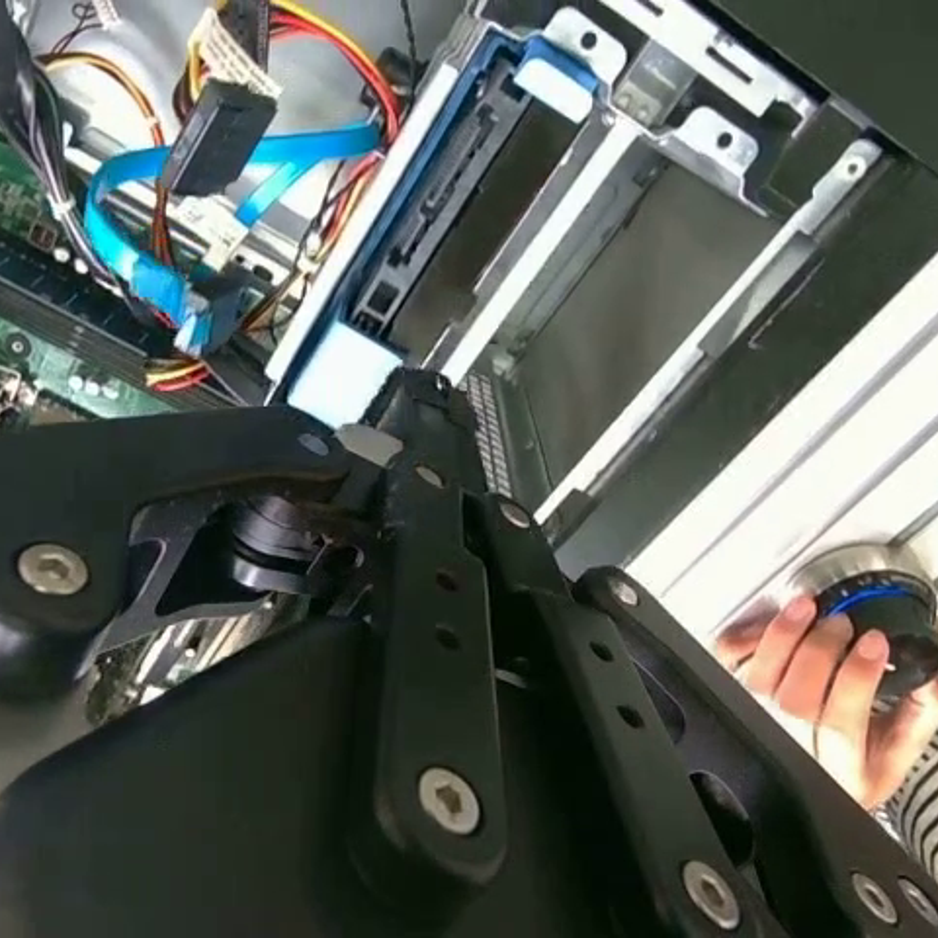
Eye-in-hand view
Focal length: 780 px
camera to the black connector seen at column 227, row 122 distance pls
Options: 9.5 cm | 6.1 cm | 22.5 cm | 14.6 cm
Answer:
14.6 cm
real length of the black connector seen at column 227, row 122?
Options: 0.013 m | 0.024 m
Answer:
0.024 m
